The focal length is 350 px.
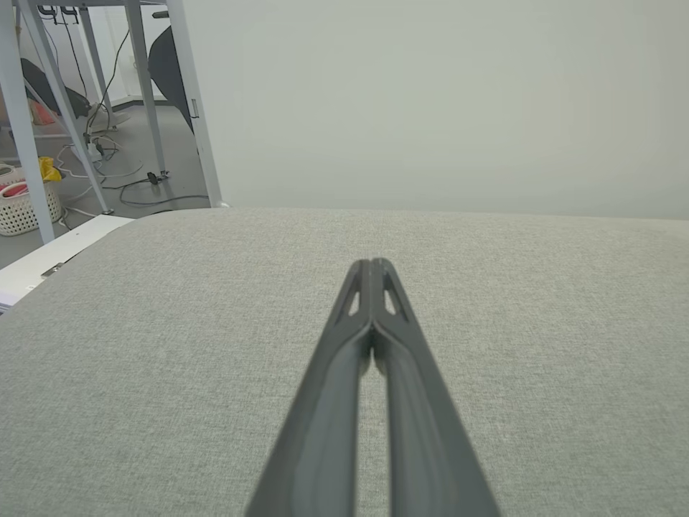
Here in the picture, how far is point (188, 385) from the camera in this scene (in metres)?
0.249

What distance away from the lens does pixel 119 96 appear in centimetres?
247.9

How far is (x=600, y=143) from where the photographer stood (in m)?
0.596

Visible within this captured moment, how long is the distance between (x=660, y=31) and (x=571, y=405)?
0.626 metres

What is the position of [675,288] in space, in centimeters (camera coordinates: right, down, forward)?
(31.6, 2.9, 31.4)

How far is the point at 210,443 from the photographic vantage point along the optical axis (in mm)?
217

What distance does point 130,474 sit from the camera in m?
0.203

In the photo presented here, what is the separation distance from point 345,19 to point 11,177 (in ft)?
4.479

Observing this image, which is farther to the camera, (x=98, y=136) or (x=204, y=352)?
(x=98, y=136)

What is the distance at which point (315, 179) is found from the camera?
28.08 inches

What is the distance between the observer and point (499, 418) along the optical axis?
219 millimetres

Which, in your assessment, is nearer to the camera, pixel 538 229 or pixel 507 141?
pixel 538 229

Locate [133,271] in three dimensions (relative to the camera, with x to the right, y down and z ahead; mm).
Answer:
(-219, 13, 368)

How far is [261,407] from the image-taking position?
0.234 m

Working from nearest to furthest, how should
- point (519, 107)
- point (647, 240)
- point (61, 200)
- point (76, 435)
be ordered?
point (76, 435), point (647, 240), point (519, 107), point (61, 200)

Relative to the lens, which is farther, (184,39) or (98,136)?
(98,136)

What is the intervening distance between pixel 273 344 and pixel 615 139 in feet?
2.244

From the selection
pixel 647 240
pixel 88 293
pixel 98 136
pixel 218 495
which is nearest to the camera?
pixel 218 495

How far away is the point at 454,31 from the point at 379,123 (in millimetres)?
186

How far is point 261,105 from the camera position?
0.643 metres

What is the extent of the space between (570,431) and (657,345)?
4.70 inches

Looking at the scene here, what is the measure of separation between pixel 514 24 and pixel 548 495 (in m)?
0.616

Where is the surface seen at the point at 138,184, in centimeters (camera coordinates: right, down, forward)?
(-89.7, -32.4, 153.5)
